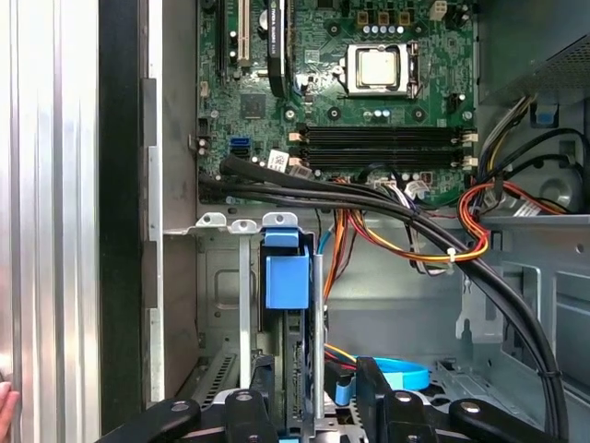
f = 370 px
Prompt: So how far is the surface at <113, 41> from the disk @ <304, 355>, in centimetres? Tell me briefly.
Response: ~17.5 centimetres

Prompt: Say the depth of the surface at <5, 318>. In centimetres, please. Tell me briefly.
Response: About 33.7 centimetres from the camera.

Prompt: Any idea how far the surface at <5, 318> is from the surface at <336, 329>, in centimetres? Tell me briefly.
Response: Around 30.9 centimetres, point to point.

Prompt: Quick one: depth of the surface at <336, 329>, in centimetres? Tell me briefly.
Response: 33.8 centimetres from the camera.

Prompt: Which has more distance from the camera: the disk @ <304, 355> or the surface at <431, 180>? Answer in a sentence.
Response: The surface at <431, 180>, it's more distant.

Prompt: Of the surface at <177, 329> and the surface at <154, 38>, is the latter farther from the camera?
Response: No

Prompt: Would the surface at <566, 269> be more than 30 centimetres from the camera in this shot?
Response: No

